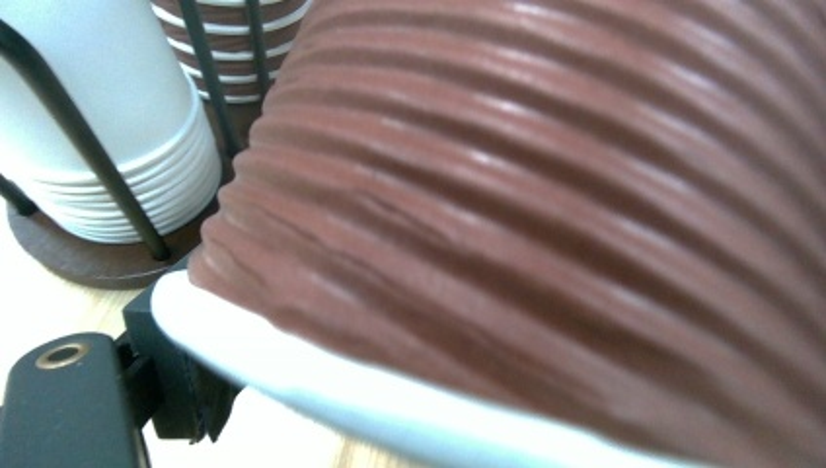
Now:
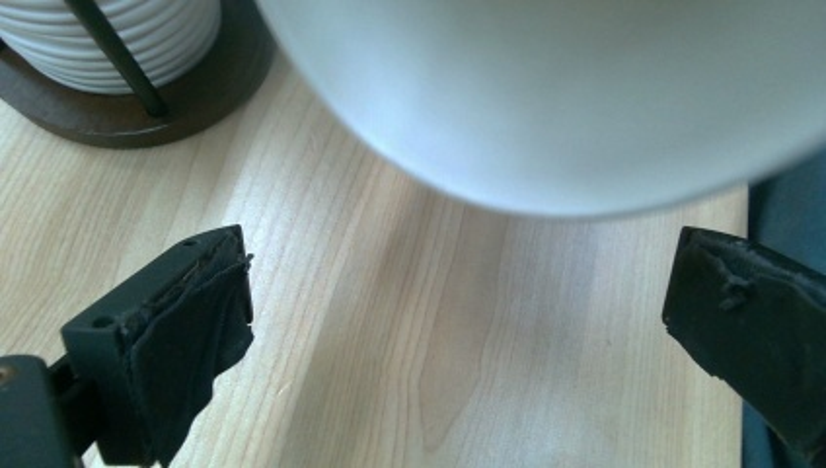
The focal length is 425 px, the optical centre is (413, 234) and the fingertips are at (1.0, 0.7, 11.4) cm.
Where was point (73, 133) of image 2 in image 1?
[85, 278]
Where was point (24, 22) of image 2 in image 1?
[64, 194]
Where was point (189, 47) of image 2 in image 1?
[192, 202]
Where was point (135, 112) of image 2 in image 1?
[141, 257]
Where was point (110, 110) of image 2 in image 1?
[119, 257]
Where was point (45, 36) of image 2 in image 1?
[78, 203]
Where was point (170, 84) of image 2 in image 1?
[173, 233]
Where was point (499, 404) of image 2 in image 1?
out of view
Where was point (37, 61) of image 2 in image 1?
[66, 221]
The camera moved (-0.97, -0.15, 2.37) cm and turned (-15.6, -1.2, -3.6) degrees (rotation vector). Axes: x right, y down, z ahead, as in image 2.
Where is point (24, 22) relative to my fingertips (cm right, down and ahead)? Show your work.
In image 1: (64, 194)
Lens distortion: small, but the shift is too small to rely on once the turn is undone
Depth ≈ 12.6 cm
Right of the camera = (x - centre x) * depth / focal length = (24 - 413) * 12.6 / 425 = -11.5 cm
Down from the camera = (y - centre y) * depth / focal length = (22 - 234) * 12.6 / 425 = -6.3 cm
From the fingertips = (right, down, depth) - fingertips = (-11.5, -6.3, 12.6) - (1.0, 0.7, 11.4) = (-12.5, -7.0, 1.2) cm
Between the fingers? no
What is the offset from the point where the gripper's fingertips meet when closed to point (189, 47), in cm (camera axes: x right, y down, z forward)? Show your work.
In image 1: (192, 202)
Lens distortion: small, but the shift is too small to rely on once the turn is undone
Depth ≈ 15.9 cm
Right of the camera ≈ -8.5 cm
Down from the camera ≈ -7.1 cm
From the fingertips = (right, down, depth) - fingertips = (-8.5, -7.1, 15.9) - (1.0, 0.7, 11.4) = (-9.5, -7.8, 4.5) cm
Between the fingers? no
